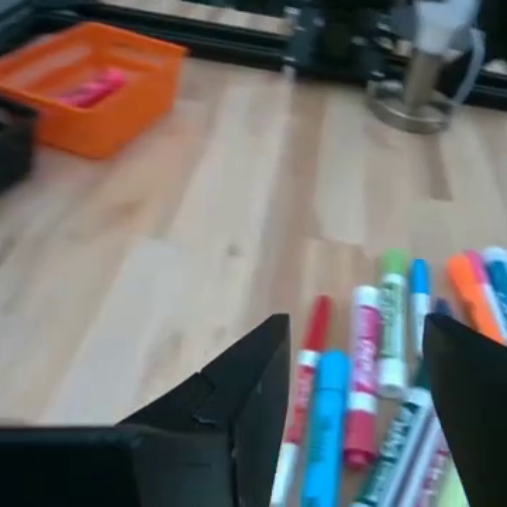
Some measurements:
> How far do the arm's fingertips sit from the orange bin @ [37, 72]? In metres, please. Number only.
0.449
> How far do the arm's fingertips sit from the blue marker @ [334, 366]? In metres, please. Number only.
0.169
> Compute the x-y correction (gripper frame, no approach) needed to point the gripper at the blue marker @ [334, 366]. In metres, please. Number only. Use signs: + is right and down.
[-0.002, 0.099]
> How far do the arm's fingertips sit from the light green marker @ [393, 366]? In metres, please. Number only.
0.178
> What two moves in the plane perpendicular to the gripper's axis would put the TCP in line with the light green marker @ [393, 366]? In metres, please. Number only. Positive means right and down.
[0.034, 0.102]
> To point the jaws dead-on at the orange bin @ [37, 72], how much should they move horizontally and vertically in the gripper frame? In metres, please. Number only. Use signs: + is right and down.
[-0.271, -0.074]
